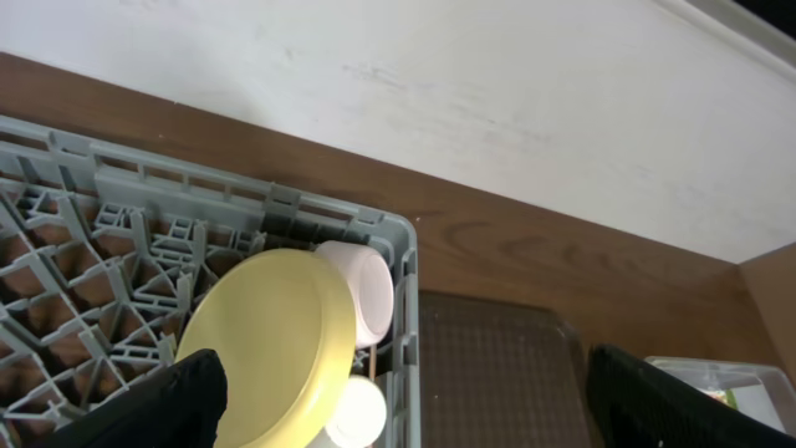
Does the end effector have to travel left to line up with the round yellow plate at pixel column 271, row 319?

Yes.

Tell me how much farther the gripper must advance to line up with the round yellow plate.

Approx. 0.185 m.

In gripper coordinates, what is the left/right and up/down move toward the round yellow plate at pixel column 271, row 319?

0.103 m to the left, 0.138 m down.

